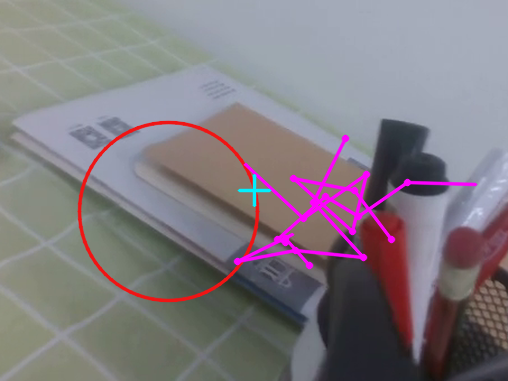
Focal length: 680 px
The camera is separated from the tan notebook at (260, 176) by 400 mm.
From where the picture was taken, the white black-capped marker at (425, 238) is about 192 mm away.
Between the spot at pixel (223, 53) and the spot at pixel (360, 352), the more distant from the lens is the spot at pixel (223, 53).
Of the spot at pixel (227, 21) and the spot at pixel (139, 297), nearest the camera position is the spot at pixel (139, 297).
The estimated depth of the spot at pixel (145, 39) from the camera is 580 mm.
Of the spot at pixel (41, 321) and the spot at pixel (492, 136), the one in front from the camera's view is the spot at pixel (41, 321).
